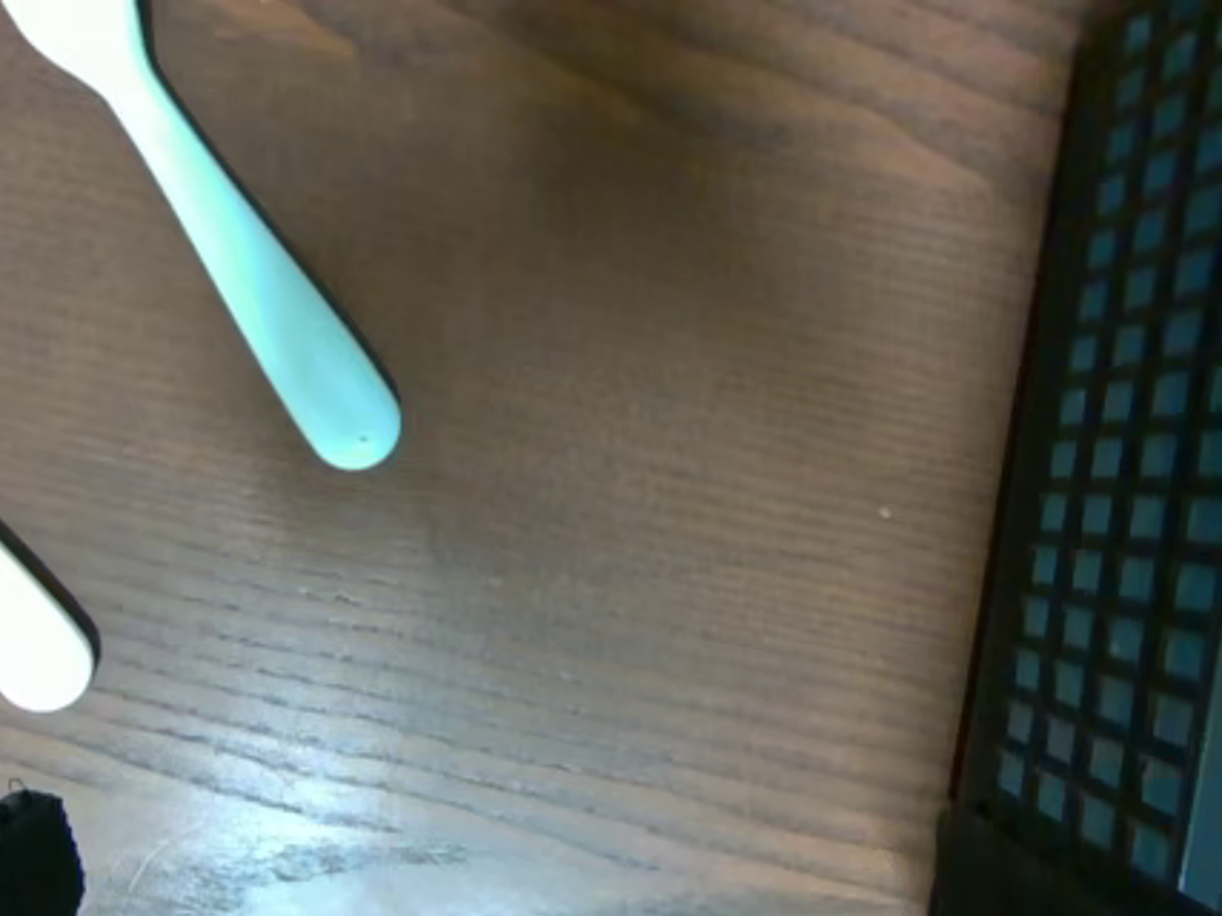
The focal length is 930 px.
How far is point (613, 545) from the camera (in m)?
0.228
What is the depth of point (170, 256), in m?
0.217
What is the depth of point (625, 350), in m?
0.227
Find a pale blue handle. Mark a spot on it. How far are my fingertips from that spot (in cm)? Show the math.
Where the fingertips would meet: pixel (487, 846), depth ≈ 9.5 cm
Pale blue handle: pixel (327, 382), depth ≈ 21.6 cm
Ahead = object depth − fingertip depth = 21.6 − 9.5 = 12.1 cm
Right of the fingertips ≈ -3.8 cm
Down from the fingertips ≈ -6.5 cm
Total distance = √(ahead² + right² + down²) = √(12.1² + (-3.8)² + (-6.5)²) = 14.3 cm
